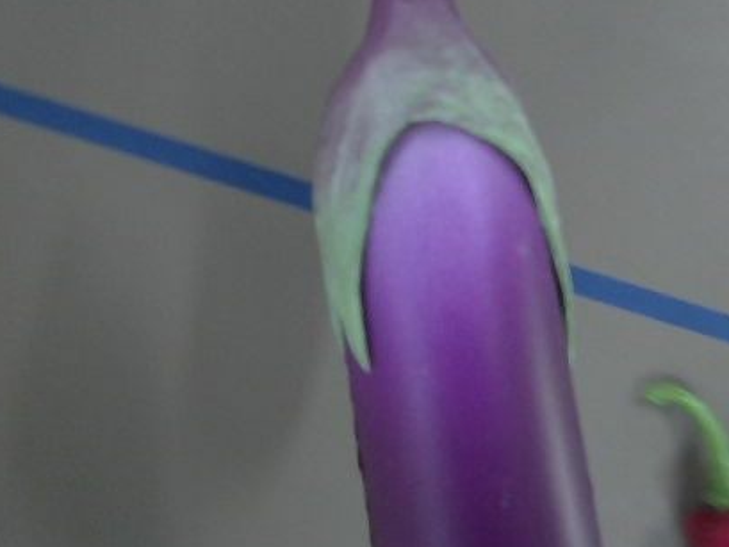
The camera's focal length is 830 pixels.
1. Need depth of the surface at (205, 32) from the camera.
29.1 centimeters
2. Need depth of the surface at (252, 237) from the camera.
29.8 centimeters
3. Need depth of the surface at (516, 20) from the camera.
28.8 centimeters
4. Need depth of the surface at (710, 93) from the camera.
28.9 centimeters
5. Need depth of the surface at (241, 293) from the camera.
30.0 centimeters
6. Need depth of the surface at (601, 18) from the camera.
28.7 centimeters
